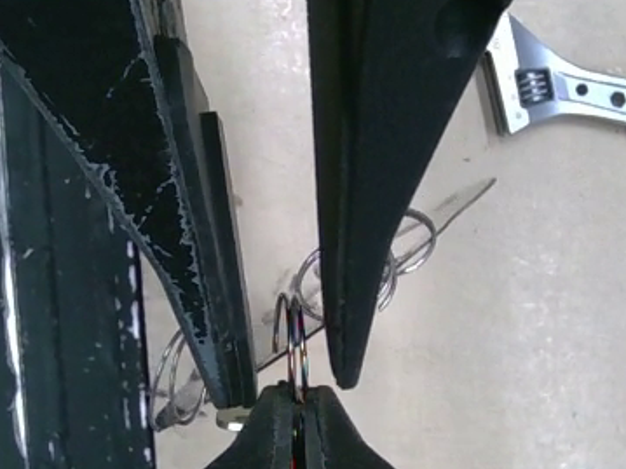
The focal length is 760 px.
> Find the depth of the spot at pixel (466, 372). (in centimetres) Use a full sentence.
The spot at pixel (466, 372) lies at roughly 40.6 centimetres from the camera.
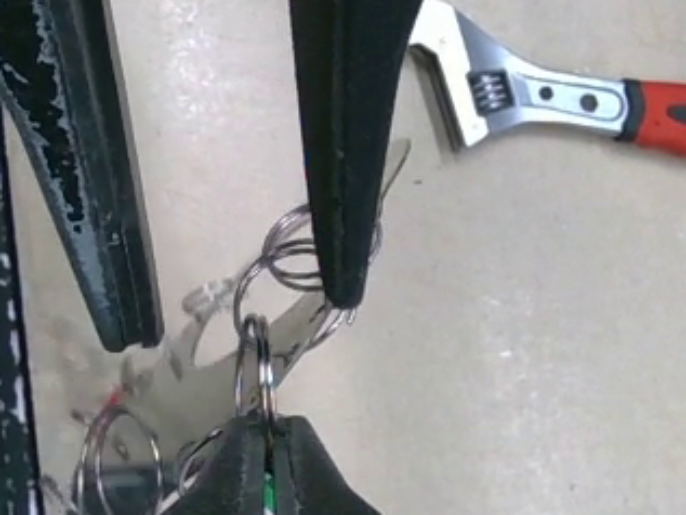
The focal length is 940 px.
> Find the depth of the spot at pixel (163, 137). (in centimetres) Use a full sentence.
The spot at pixel (163, 137) lies at roughly 39.9 centimetres from the camera.
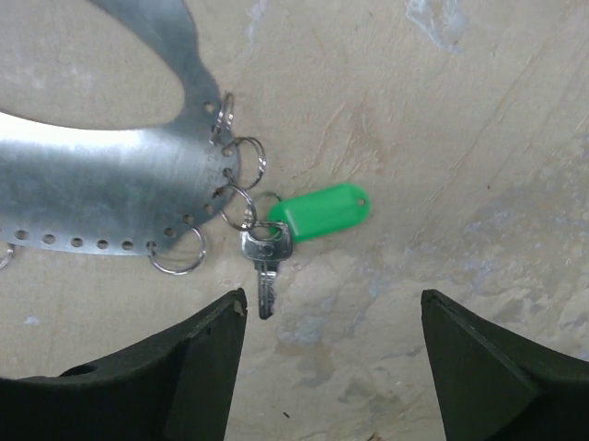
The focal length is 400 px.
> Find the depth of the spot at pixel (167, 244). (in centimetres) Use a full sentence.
The spot at pixel (167, 244) lies at roughly 18.8 centimetres from the camera.
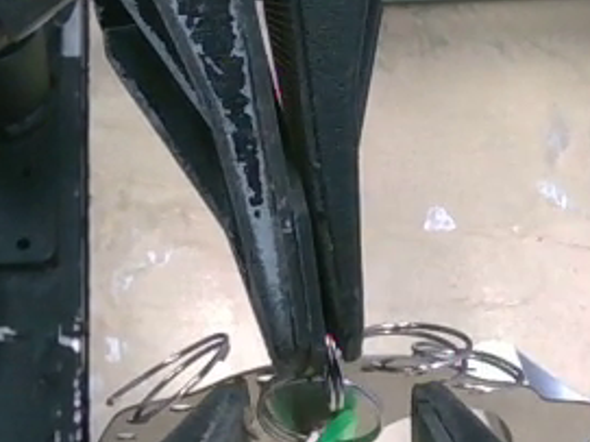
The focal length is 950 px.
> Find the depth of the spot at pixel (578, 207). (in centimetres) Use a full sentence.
The spot at pixel (578, 207) lies at roughly 51.2 centimetres from the camera.
